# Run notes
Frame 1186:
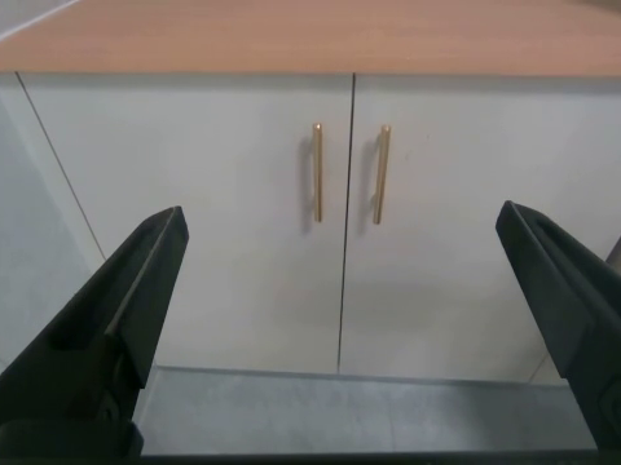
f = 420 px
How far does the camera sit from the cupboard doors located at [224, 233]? about 0.673 m
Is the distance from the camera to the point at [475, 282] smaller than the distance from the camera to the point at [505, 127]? no
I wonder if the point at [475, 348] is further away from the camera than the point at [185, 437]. no
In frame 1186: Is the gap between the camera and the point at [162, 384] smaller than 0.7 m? no
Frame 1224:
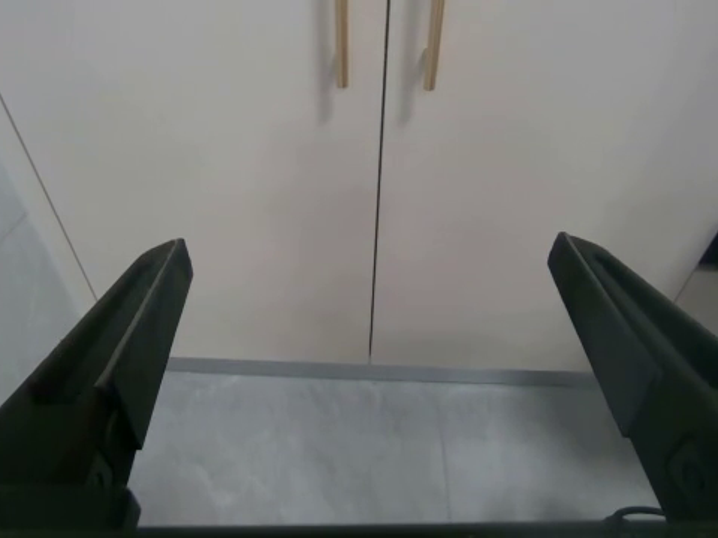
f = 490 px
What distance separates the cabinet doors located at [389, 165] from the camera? about 0.564 m
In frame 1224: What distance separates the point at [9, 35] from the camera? about 0.467 m
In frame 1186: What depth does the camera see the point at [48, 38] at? about 0.543 m
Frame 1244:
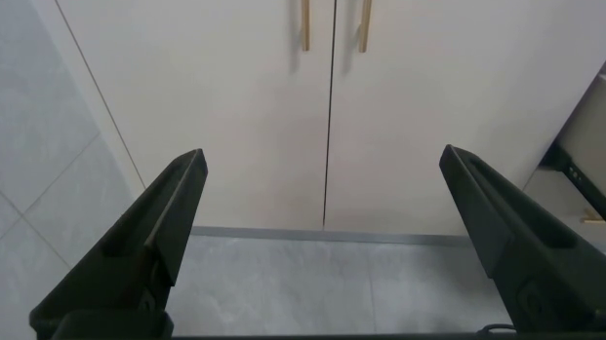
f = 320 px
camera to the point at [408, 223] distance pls about 0.782 m
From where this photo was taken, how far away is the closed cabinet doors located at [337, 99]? about 0.561 m
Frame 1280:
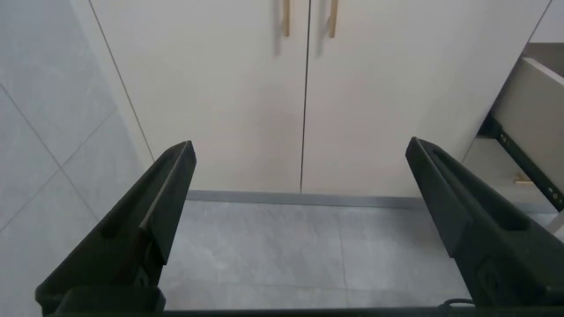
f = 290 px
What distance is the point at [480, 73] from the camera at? about 0.593 m
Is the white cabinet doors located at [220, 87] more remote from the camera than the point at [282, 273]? no
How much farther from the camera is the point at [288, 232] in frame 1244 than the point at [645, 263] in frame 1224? 0.272 m
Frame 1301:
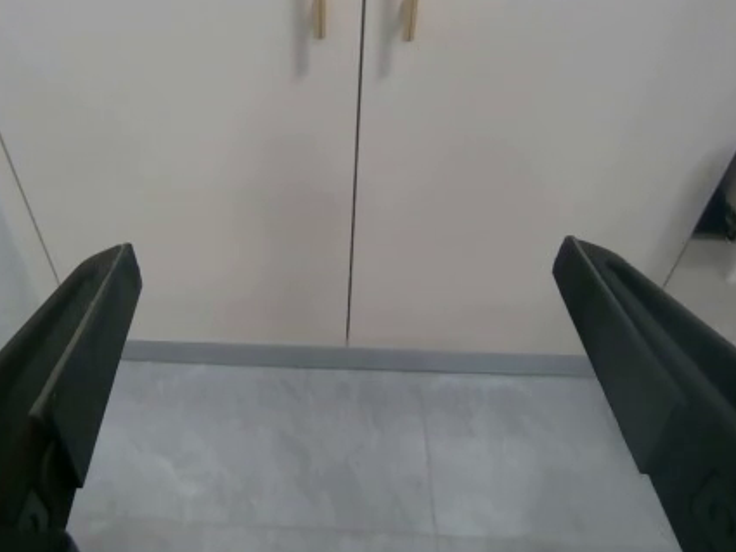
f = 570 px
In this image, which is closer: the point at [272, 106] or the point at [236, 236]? the point at [272, 106]
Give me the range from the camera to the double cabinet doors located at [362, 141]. about 0.648 m
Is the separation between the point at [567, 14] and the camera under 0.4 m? no
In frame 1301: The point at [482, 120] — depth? about 0.634 m
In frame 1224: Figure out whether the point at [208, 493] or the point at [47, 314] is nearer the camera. the point at [47, 314]
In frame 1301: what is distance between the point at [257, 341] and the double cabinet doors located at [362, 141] about 0.375 m
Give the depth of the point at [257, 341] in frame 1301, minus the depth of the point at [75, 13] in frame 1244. 0.386 m
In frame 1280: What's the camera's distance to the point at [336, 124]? about 0.703 m
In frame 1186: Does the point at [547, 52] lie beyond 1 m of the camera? no
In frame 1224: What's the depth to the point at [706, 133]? about 0.529 m
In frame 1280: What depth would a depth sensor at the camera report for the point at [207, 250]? about 0.888 m
